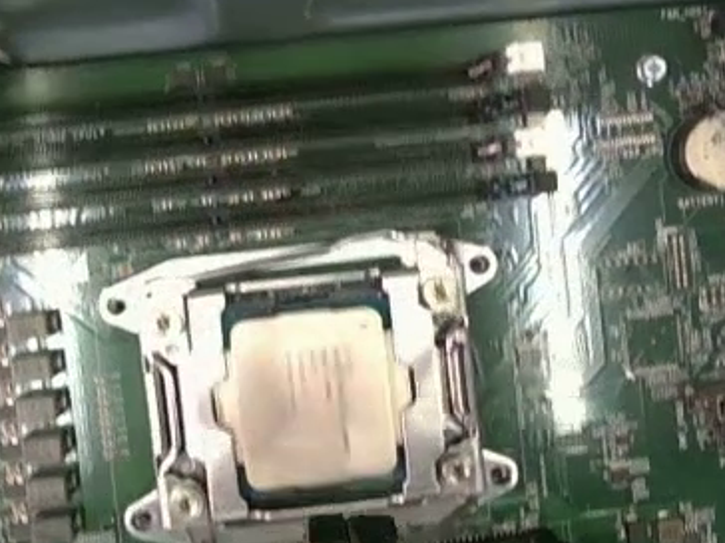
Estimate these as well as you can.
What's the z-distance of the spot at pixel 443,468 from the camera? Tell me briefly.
In this image, the depth of the spot at pixel 443,468 is roughly 0.204m.

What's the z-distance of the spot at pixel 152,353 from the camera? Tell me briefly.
In this image, the depth of the spot at pixel 152,353 is roughly 0.196m.

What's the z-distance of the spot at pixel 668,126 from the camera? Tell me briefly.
In this image, the depth of the spot at pixel 668,126 is roughly 0.216m.

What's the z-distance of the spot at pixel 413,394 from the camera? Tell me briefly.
In this image, the depth of the spot at pixel 413,394 is roughly 0.203m.

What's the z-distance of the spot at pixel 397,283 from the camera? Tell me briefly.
In this image, the depth of the spot at pixel 397,283 is roughly 0.201m.

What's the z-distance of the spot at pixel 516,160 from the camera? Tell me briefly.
In this image, the depth of the spot at pixel 516,160 is roughly 0.202m.

